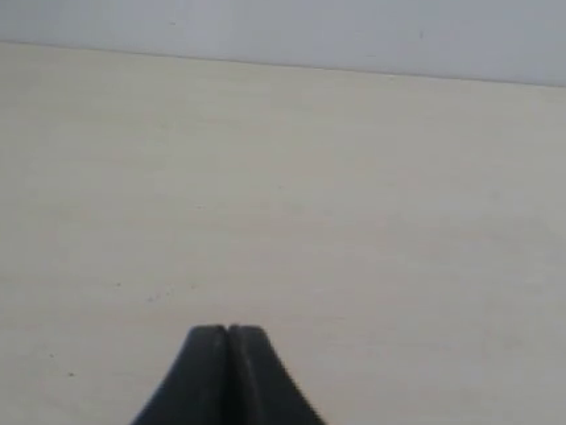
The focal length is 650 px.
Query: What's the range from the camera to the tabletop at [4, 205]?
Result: 425 millimetres.
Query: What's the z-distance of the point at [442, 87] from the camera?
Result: 671 millimetres.
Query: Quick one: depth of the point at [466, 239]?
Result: 461 millimetres.
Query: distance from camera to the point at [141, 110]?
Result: 557 millimetres.
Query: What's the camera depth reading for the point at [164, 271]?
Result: 394 millimetres.
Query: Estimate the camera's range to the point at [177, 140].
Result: 521 millimetres.
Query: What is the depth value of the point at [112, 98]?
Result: 567 millimetres.
